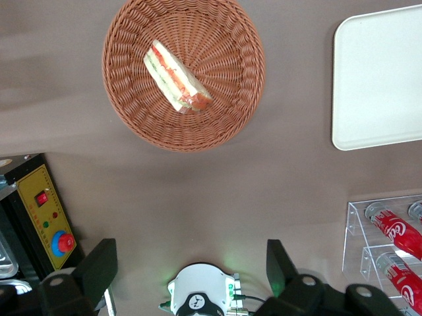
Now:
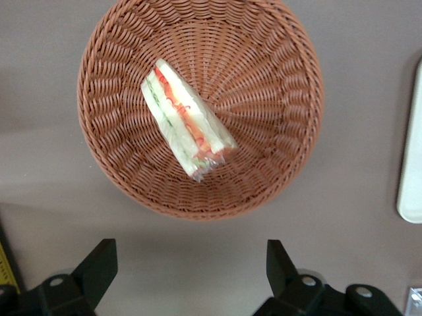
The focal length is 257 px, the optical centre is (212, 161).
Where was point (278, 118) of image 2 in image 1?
[239, 77]
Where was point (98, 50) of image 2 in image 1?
[114, 36]
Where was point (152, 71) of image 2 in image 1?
[150, 48]
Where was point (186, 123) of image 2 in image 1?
[174, 79]
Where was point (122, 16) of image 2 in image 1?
[129, 12]
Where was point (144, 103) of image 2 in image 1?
[146, 71]
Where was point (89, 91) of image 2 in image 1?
[109, 64]
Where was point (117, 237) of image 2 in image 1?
[133, 173]
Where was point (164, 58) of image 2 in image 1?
[158, 39]
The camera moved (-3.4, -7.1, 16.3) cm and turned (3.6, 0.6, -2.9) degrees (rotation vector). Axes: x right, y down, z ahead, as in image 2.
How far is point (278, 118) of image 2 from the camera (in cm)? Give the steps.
Match in image 1: (239, 77)
Lens distortion: small
Corrected for the turn = (239, 77) rotated by (-3.6, -0.6, 2.9) degrees = (240, 96)
Shift in x = 240 - 278 = -38 px
Pixels from centre = 240 - 212 = 28 px
Depth = (focal length * move right - pixels from centre * move ahead) / shift = (257 * (-3.4) - 28 * 16.3) / (-38) = (-873.8 - 456.4) / (-38) = -1330.2 / (-38) = 35.0 cm
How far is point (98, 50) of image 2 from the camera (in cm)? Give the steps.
Match in image 1: (114, 36)
Lens distortion: small
Corrected for the turn = (114, 36) rotated by (-3.6, -0.6, 2.9) degrees = (120, 50)
Shift in x = 120 - 98 = 22 px
Pixels from centre = 120 - 212 = -92 px
Depth = (focal length * move right - pixels from centre * move ahead) / shift = (257 * (-3.4) - (-92) * 16.3) / 22 = (-873.8 - (-1499.6)) / 22 = 625.8 / 22 = 28.4 cm
